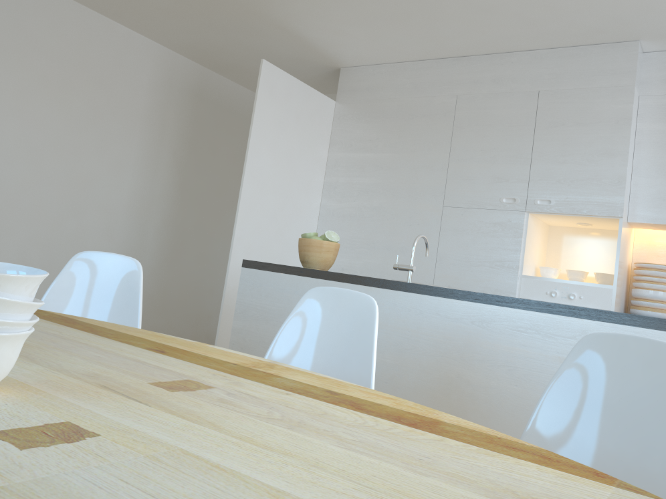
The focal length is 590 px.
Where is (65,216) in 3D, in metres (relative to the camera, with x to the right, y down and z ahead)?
(-2.05, -0.26, 4.52)

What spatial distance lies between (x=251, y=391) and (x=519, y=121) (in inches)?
142

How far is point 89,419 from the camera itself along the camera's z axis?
0.71 metres

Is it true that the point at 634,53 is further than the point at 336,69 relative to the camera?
No

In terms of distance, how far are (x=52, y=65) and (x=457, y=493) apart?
4570 millimetres

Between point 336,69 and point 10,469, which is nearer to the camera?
point 10,469

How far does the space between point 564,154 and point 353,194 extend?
1.64m

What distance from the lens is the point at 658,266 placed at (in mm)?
3802

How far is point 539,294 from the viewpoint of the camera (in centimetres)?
391

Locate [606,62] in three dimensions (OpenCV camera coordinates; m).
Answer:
(1.79, -1.23, 3.81)

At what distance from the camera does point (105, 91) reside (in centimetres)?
469

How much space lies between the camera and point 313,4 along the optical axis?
3.87 m

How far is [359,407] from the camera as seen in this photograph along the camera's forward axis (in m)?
0.99

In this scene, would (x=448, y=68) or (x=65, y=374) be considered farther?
(x=448, y=68)

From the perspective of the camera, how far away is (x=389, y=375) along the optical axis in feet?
7.98

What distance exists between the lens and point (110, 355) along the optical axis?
112cm

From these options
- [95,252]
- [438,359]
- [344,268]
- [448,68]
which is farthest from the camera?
[344,268]

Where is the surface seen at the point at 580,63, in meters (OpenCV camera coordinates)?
(1.66, -1.25, 3.90)

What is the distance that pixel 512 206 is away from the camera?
13.3 ft

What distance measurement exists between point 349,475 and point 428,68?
428cm

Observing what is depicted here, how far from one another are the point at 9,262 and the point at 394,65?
10.7 ft

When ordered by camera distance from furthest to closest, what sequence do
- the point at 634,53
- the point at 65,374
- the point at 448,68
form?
the point at 448,68 > the point at 634,53 > the point at 65,374

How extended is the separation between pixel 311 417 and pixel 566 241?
3.94 meters
